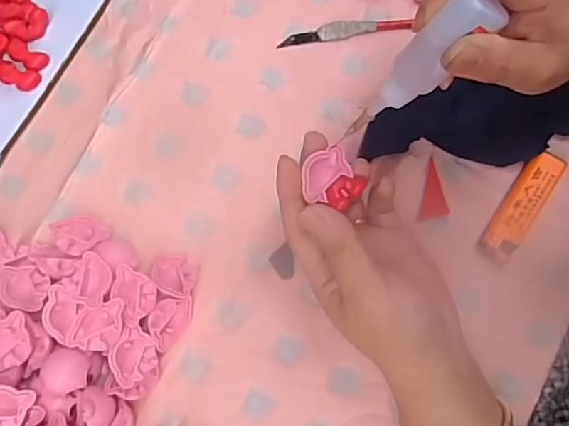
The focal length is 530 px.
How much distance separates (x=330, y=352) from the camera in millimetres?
339

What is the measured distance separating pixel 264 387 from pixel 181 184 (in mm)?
149

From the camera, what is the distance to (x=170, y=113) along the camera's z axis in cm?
37.9

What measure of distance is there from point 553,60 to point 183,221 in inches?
9.67

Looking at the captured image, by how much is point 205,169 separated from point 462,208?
0.18 meters

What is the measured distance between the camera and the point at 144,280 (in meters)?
0.34

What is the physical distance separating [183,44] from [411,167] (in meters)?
0.19

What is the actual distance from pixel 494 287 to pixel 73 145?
307 mm

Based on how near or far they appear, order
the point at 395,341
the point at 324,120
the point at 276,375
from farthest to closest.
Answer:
the point at 324,120, the point at 276,375, the point at 395,341

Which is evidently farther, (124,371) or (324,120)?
(324,120)

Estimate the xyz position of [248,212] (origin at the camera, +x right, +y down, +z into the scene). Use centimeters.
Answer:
(-2.5, 0.0, 36.6)

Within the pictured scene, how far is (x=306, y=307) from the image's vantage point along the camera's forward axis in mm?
346

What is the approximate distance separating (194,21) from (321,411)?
11.32 inches

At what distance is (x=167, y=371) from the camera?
1.133 ft

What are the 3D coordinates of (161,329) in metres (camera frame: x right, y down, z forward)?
(-0.077, 0.073, 0.335)

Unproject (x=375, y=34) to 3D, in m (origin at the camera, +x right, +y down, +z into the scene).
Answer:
(0.066, -0.129, 0.380)

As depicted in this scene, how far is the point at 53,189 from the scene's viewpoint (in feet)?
1.24

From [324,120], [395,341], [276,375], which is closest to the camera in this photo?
[395,341]

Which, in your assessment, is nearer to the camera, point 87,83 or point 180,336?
point 180,336

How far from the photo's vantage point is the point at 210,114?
380 millimetres

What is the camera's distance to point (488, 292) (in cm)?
33.9

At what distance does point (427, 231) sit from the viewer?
0.35 m

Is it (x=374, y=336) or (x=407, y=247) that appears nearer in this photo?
(x=374, y=336)
